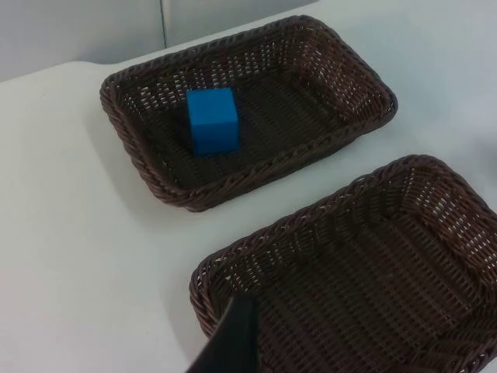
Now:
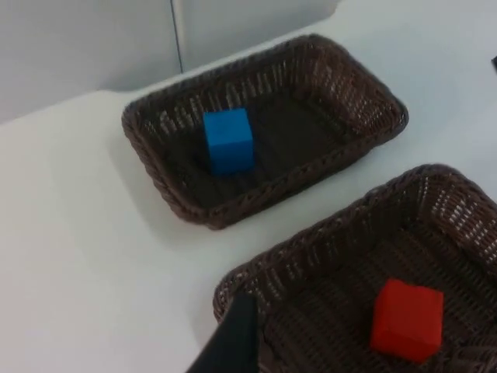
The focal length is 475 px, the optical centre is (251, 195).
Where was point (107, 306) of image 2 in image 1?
[79, 287]
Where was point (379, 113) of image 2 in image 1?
[367, 101]
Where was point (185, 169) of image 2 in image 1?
[166, 148]
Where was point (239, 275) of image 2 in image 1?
[218, 260]
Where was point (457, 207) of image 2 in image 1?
[441, 200]
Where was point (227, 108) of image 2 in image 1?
[212, 86]
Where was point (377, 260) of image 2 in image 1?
[359, 250]
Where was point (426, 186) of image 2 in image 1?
[412, 177]
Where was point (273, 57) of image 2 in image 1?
[262, 36]
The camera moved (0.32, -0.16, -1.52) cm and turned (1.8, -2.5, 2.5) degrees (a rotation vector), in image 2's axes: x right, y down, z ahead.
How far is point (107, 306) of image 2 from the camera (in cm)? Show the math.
Match in image 1: (79, 287)
Lens distortion: small
Corrected for the turn = (79, 287) rotated by (-1.8, 2.5, -2.5) degrees = (105, 308)
Shift in x = 105 - 107 = -2 px, too small to triangulate
Depth ≈ 47.9 cm
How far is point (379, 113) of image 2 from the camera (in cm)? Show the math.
Match in image 1: (367, 101)
Lens distortion: small
Corrected for the turn = (367, 101) rotated by (-1.8, 2.5, -2.5) degrees = (385, 110)
Shift in x = 385 - 379 = 6 px, too small to triangulate
Depth ≈ 57.0 cm
